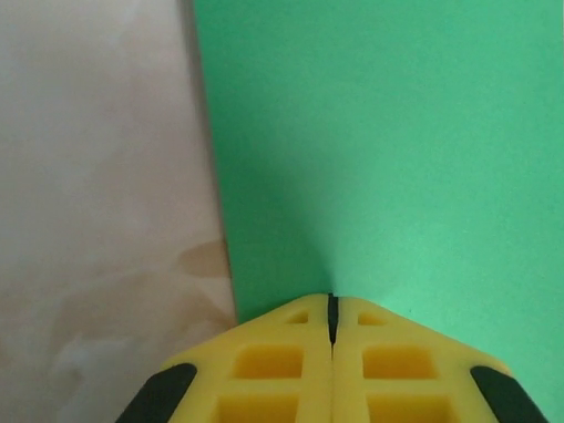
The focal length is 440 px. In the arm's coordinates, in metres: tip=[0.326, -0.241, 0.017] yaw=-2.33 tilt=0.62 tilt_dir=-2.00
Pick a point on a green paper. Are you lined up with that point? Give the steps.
Green paper: pixel (382, 29)
Spot straight below the gripper: (331, 317)
Offset right in the picture ≈ 0.011 m
Offset up in the picture ≈ 0.060 m
Picture right, in the arm's axes = (cos(yaw), sin(yaw)) = (cos(-2.33), sin(-2.33)) = (-0.688, -0.725)
Picture up, in the arm's axes = (-sin(yaw), cos(yaw)) = (0.725, -0.688)
Move = offset right * picture right + offset up * picture up = 0.011 * (-0.688, -0.725) + 0.060 * (0.725, -0.688) = (0.036, -0.049) m
Target = tip + move = (0.326, -0.241) + (0.036, -0.049) = (0.362, -0.290) m
Distance to move = sqrt(0.036^2 + (-0.049)^2) = 0.061 m
Lined up (within 0.02 m)? 0.061 >= 0.02, so no
